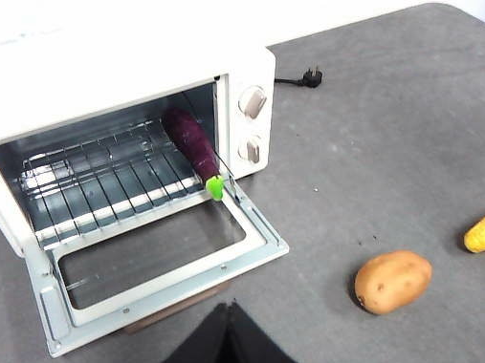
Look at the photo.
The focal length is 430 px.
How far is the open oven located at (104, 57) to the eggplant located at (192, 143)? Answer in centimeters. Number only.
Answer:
14.1
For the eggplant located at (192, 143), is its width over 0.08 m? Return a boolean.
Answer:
False
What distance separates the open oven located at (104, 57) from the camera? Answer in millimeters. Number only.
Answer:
510
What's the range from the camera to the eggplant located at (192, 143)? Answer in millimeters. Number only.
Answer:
550
